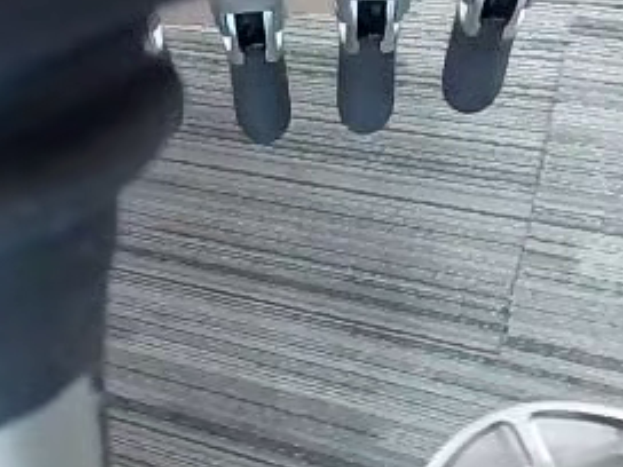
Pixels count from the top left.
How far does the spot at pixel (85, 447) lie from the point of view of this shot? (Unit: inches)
The spot at pixel (85, 447) sits about 3.7 inches away.
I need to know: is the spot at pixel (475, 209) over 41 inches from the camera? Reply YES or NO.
NO
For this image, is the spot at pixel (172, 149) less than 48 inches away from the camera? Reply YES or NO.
YES
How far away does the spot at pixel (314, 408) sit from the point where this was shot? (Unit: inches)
The camera is 24.5 inches from the spot at pixel (314, 408).
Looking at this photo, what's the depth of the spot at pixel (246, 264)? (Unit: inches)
I'd estimate 26.5 inches.
